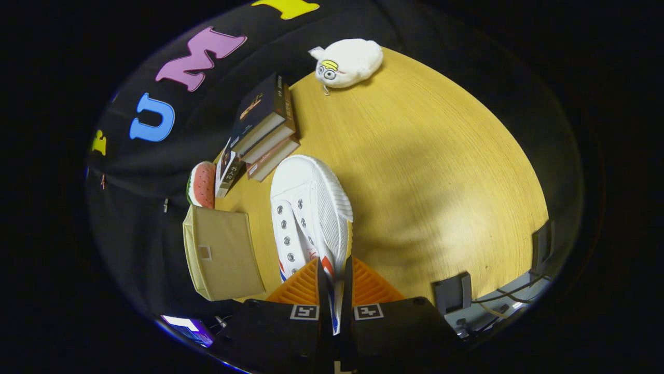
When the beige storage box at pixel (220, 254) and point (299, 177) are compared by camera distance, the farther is the beige storage box at pixel (220, 254).
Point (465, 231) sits 0.18 m from the camera.
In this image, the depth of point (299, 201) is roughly 0.15 m.
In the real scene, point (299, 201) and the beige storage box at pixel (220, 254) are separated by 0.34 m, point to point.
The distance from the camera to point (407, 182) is 0.25 m.
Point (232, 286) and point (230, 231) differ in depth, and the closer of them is point (232, 286).
